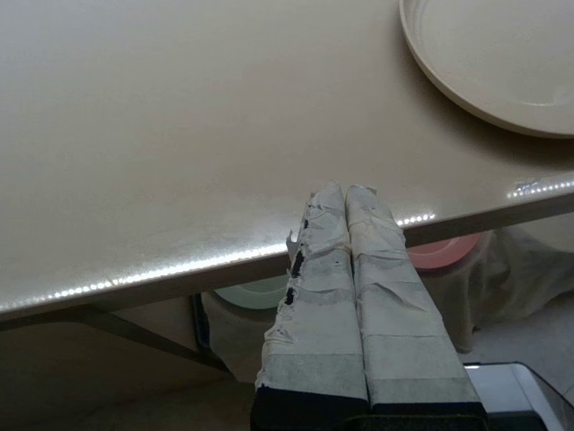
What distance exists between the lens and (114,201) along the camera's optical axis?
0.277 m

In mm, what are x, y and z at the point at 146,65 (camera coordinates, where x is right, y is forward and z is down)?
(-99, 316, -106)

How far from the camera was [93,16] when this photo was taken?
33.5 centimetres

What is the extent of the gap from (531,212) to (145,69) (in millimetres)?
283

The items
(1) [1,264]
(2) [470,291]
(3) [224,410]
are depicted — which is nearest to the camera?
(1) [1,264]

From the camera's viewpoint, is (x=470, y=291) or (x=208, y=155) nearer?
(x=208, y=155)

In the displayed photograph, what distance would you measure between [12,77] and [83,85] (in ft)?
0.171

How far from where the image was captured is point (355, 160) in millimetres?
281

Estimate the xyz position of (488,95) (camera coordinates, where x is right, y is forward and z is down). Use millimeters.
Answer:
(139, 291, -83)

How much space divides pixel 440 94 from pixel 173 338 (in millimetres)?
410

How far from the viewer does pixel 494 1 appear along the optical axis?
0.326m

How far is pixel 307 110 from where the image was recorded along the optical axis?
0.973ft

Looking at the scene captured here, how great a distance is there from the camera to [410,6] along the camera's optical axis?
0.314m

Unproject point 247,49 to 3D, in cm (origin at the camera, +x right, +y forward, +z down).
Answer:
(-2.7, 31.8, -12.0)

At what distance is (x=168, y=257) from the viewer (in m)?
0.262

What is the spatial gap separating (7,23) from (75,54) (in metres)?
0.063

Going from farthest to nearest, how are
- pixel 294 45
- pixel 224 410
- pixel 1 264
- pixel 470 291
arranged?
pixel 224 410 → pixel 470 291 → pixel 294 45 → pixel 1 264

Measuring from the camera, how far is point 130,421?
1022mm

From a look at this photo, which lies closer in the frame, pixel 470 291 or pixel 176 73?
pixel 176 73

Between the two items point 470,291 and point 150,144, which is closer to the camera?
point 150,144

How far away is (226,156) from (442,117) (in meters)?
0.148

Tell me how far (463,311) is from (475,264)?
0.314 feet

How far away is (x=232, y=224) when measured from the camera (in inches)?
10.56
